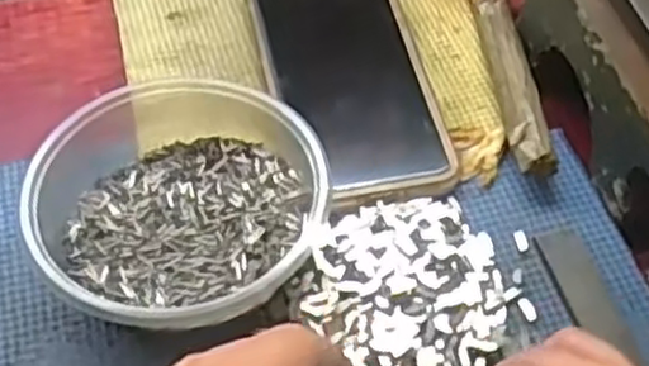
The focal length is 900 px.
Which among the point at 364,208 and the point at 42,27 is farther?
the point at 42,27

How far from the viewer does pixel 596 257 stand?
0.383 meters

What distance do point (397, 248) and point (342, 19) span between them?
5.44 inches

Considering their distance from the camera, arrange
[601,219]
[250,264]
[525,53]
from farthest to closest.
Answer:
1. [525,53]
2. [601,219]
3. [250,264]

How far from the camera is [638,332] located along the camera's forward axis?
0.364m

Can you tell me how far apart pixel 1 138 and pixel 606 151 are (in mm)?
285

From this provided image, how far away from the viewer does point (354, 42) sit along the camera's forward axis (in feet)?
1.472

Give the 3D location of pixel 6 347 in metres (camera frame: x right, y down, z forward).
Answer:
(-0.124, 0.064, 0.360)

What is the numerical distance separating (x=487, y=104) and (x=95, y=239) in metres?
0.197

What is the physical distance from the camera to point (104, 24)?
49.0cm

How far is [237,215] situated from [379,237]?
0.061m

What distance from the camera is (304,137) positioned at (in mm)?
364

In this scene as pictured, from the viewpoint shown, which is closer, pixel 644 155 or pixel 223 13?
pixel 644 155

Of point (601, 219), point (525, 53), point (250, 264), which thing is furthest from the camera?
point (525, 53)

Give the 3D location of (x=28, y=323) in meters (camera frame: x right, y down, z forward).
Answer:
(-0.118, 0.056, 0.366)

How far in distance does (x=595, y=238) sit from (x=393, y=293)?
0.096m

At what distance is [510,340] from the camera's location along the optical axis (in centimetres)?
35.8

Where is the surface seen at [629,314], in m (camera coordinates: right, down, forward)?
(0.126, 0.054, 0.368)

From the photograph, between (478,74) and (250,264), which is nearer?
(250,264)

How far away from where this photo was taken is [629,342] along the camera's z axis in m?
0.360

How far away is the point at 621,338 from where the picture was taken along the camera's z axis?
0.361 metres

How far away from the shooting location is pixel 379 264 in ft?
1.226

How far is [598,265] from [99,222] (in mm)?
208
